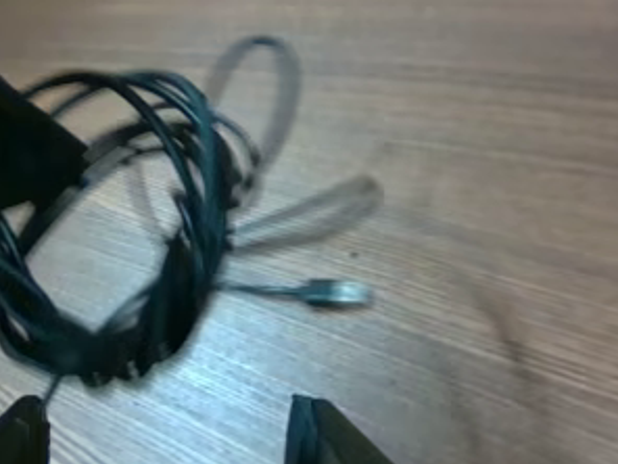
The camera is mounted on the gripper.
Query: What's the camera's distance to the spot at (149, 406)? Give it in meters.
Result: 0.338m from the camera.
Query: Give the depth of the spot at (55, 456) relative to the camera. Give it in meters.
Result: Approximately 0.335m.
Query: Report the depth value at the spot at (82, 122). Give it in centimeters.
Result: I'd estimate 48.2cm.
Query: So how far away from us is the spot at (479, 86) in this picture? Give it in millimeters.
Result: Roughly 397mm.
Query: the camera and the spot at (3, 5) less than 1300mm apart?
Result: Yes
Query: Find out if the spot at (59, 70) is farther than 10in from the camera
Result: Yes
